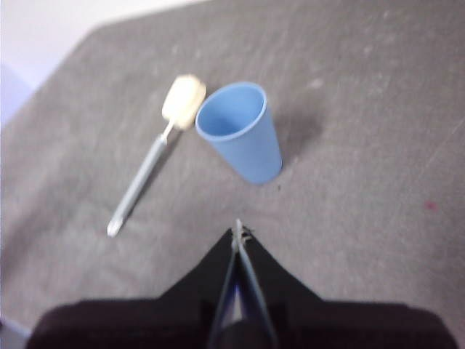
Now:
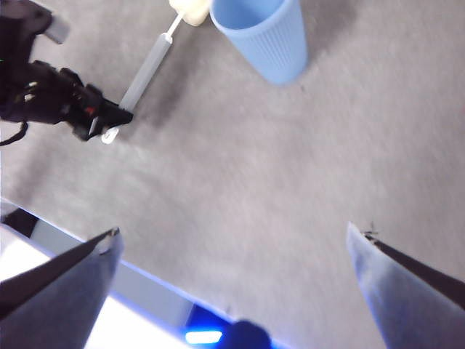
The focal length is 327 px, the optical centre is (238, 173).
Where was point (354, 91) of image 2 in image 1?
[325, 190]
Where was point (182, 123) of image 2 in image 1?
[165, 219]
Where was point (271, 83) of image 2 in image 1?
[251, 182]
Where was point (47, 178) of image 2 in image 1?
[19, 276]
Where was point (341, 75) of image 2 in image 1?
[312, 176]
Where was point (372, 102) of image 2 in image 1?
[342, 198]
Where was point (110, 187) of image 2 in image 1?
[83, 285]
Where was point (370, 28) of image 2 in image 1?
[335, 139]
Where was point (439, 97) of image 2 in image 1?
[401, 194]
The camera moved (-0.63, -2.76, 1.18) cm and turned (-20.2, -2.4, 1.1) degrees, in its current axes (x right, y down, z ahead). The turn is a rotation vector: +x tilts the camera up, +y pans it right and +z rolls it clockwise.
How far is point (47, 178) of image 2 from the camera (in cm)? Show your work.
In image 1: (19, 276)
Lens distortion: small
With the camera's turn undone = (19, 276) rotated by (20.2, 2.4, -1.1) degrees = (49, 160)
Disparity in y = 160 - 178 = -18 px
Pixels from centre = 160 - 173 = -13 px
Depth = (focal length × move down - pixels from centre × move ahead) / disparity = (327 × (-2.76) - (-13) × 1.18) / (-18) = (-902.52 - (-15.34)) / (-18) = -887.18 / (-18) = 49.3 cm
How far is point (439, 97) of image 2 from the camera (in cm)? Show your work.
In image 1: (401, 194)
Lens distortion: small
With the camera's turn undone = (401, 194) rotated by (20.2, 2.4, -1.1) degrees = (425, 72)
Disparity in y = 72 - 97 = -25 px
Pixels from centre = 72 - 173 = -101 px
Depth = (focal length × move down - pixels from centre × move ahead) / disparity = (327 × (-2.76) - (-101) × 1.18) / (-25) = (-902.52 - (-119.18)) / (-25) = -783.34 / (-25) = 31.3 cm
